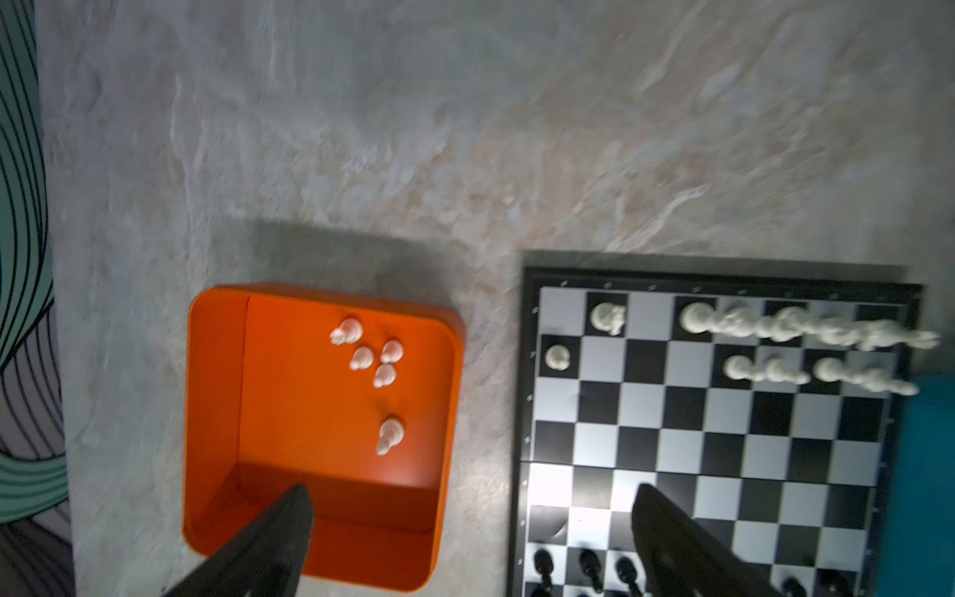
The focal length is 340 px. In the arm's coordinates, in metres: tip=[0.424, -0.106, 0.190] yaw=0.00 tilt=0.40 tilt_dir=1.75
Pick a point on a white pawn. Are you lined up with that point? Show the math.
White pawn: at (346, 334)
Going straight down, the gripper lands at: (483, 356)
Offset right in the picture ≈ -0.104 m
Offset up in the picture ≈ 0.020 m
Picture right, in the arm's axes = (cos(yaw), sin(yaw)) = (cos(0.00), sin(0.00)) = (1.000, 0.000)
Picture up, in the arm's axes = (-sin(yaw), cos(yaw)) = (0.000, 1.000)
Move = offset right × picture right + offset up × picture up = -0.104 × (1.000, 0.000) + 0.020 × (0.000, 1.000) = (-0.104, 0.020) m
Goal = tip + move = (0.424, -0.106) + (-0.104, 0.020) = (0.320, -0.086) m
Distance to move = √((-0.104)² + 0.020²) = 0.106 m
Lined up (within 0.02 m)? 0.106 ≥ 0.02, so no
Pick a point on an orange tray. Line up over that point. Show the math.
Orange tray: at (286, 415)
Going straight down, the gripper lands at: (483, 356)
Offset right in the picture ≈ -0.168 m
Offset up in the picture ≈ -0.049 m
Picture right, in the arm's axes = (cos(yaw), sin(yaw)) = (cos(0.00), sin(0.00)) = (1.000, 0.000)
Picture up, in the arm's axes = (-sin(yaw), cos(yaw)) = (0.000, 1.000)
Move = offset right × picture right + offset up × picture up = -0.168 × (1.000, 0.000) + (-0.049) × (0.000, 1.000) = (-0.168, -0.049) m
Goal = tip + move = (0.424, -0.106) + (-0.168, -0.049) = (0.256, -0.155) m
Distance to move = √((-0.168)² + (-0.049)²) = 0.175 m
Lined up already (within 0.02 m)? 0.175 ≥ 0.02, so no
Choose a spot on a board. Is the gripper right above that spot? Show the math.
Board: at (771, 458)
Going straight down, the gripper lands at: (483, 356)
Offset right in the picture ≈ 0.217 m
Offset up in the picture ≈ -0.068 m
Picture right, in the arm's axes = (cos(yaw), sin(yaw)) = (cos(0.00), sin(0.00)) = (1.000, 0.000)
Picture up, in the arm's axes = (-sin(yaw), cos(yaw)) = (0.000, 1.000)
Move = offset right × picture right + offset up × picture up = 0.217 × (1.000, 0.000) + (-0.068) × (0.000, 1.000) = (0.217, -0.068) m
Goal = tip + move = (0.424, -0.106) + (0.217, -0.068) = (0.641, -0.174) m
Distance to move = √(0.217² + (-0.068)²) = 0.227 m
Lined up (within 0.02 m)? 0.227 ≥ 0.02, so no
